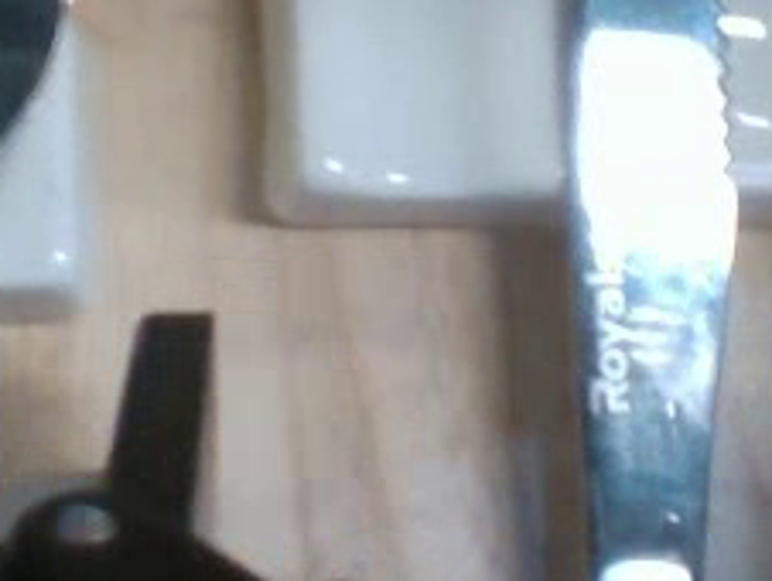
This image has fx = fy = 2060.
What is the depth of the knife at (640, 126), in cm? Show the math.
Physical size ≈ 1.7 cm
Opposite edges: (568, 126), (729, 126)
Size in the image = 729 - 568 = 161 px
Distance from the camera = focal length · physical size / size in the image = 2060 · 1.7 / 161 = 21.8 cm
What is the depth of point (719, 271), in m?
0.218
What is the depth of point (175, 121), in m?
0.231
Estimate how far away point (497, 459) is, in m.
0.224
